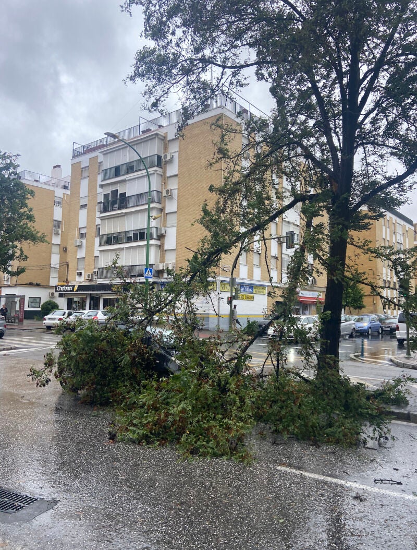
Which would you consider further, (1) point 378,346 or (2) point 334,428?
(1) point 378,346

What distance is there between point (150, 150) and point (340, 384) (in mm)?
31079

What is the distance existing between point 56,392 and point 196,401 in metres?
4.34

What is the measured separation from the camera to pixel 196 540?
123 inches

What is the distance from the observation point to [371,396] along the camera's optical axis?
6.71 metres

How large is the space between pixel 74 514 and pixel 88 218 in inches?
1522

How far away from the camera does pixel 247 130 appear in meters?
9.42

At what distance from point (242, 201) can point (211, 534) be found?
6891 mm

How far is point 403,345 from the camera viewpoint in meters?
22.4

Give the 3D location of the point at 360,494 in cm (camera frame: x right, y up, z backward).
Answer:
(152, -220, -404)

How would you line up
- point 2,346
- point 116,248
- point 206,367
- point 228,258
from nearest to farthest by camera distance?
point 206,367 < point 2,346 < point 228,258 < point 116,248

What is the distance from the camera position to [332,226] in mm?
7141

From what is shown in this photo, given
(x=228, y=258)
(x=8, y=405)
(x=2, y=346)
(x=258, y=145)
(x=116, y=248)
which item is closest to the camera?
(x=8, y=405)

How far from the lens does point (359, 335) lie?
3130cm

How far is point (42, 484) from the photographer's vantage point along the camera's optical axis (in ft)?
13.5

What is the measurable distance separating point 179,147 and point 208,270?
27298mm

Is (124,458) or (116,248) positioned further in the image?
(116,248)

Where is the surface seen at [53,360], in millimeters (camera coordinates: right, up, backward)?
(-2859, -1571, -7441)

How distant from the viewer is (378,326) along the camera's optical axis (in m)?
33.0

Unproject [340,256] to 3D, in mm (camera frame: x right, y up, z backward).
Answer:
(2492, 349, -7613)

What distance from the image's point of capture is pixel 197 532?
10.6 feet

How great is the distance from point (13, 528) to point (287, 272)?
4.78m
